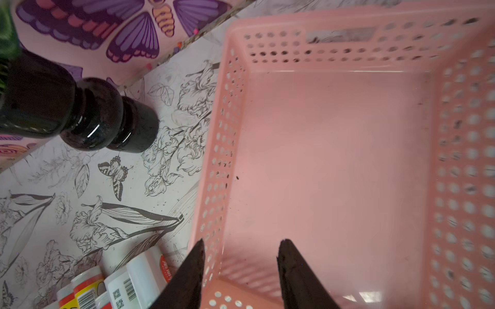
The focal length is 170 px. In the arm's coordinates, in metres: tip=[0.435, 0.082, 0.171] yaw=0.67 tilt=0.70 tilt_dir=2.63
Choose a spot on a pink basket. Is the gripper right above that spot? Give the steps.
Pink basket: at (349, 163)
Where the gripper would land: (279, 211)
Gap right in the picture ~ 0.092 m
Gap up in the picture ~ 0.060 m
Picture right, in the arm's axes = (cos(yaw), sin(yaw)) = (cos(0.67), sin(0.67)) = (0.784, 0.621)
Picture up, in the arm's axes = (-sin(yaw), cos(yaw)) = (-0.621, 0.784)
Move = gap right * picture right + gap up * picture up = 0.092 * (0.784, 0.621) + 0.060 * (-0.621, 0.784) = (0.035, 0.104) m
New position = tip + move = (0.435, 0.082) + (0.035, 0.104) = (0.470, 0.186) m
Distance to move = sqrt(0.035**2 + 0.104**2) = 0.110 m
Lined up (within 0.02 m)? 0.110 >= 0.02, so no
